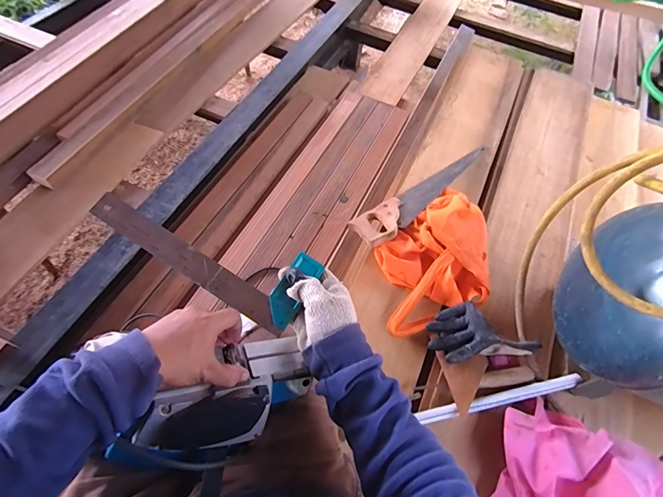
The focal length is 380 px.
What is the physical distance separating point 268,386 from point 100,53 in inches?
55.51

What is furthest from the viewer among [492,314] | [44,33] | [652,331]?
[44,33]

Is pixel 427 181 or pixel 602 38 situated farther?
pixel 602 38

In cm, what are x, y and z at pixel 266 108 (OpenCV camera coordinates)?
(-25.3, -54.8, 146.8)

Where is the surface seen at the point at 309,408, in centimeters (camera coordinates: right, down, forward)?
(-3.0, 22.1, 51.8)

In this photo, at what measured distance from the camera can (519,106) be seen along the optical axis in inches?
45.65

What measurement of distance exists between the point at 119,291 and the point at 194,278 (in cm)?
74.3

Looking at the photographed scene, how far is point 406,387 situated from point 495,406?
154mm

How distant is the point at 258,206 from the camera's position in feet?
4.082

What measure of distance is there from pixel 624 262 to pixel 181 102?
1376mm

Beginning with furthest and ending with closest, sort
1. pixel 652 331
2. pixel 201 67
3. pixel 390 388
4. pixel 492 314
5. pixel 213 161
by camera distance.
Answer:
pixel 201 67, pixel 213 161, pixel 492 314, pixel 652 331, pixel 390 388

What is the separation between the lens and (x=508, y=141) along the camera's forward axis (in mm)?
1072

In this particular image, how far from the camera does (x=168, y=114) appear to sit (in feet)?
4.341

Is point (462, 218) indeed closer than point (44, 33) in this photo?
Yes

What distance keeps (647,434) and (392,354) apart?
1.626ft

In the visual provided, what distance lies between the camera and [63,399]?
13.22 inches

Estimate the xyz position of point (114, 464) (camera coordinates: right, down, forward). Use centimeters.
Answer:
(-25.7, 25.5, 44.4)

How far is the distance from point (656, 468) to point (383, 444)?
1.620 feet

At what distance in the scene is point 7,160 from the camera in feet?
3.899

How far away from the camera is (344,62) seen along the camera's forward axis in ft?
8.547

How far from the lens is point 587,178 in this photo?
0.566 m

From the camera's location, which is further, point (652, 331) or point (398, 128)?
point (398, 128)

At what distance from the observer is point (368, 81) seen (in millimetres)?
1679
